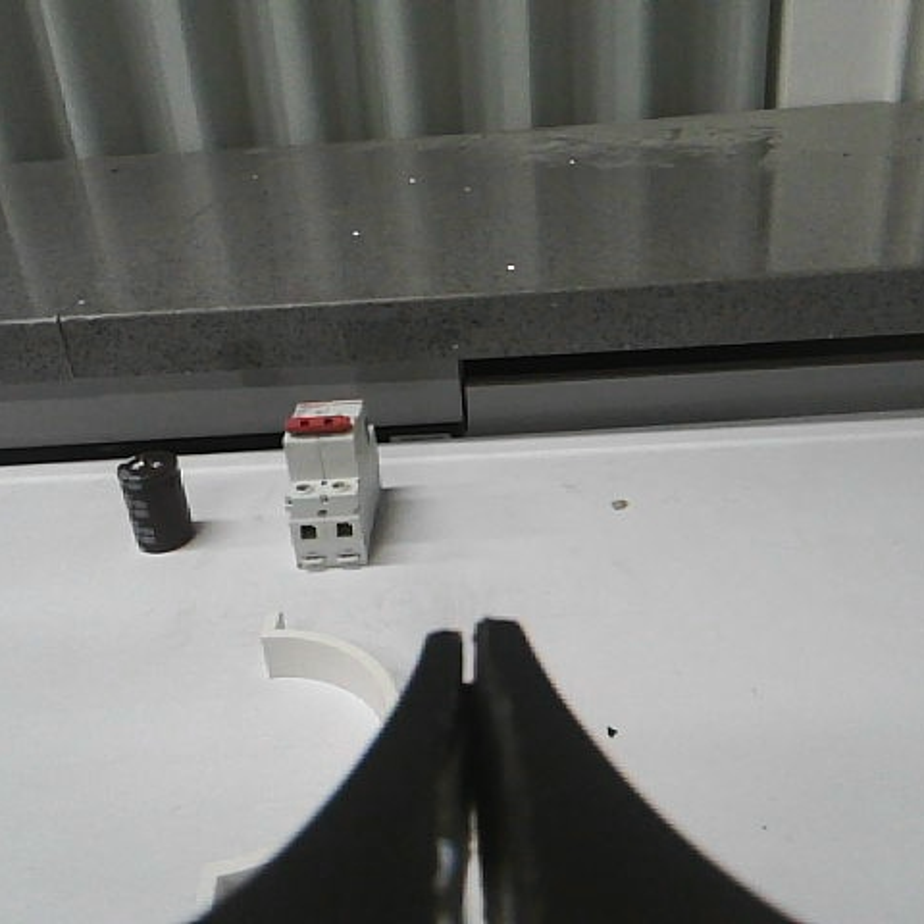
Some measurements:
- Can you tell whether the black cylinder is broader than 1.3 cm?
[1] Yes [2] No
- [1]
- Along the viewing direction, how far away is the black cylinder?
[1] 5.4 cm [2] 11.2 cm [3] 23.2 cm [4] 48.3 cm
- [4]
- Could you tell me how long the black cylinder is in the real world?
[1] 7.9 cm [2] 5.3 cm
- [2]
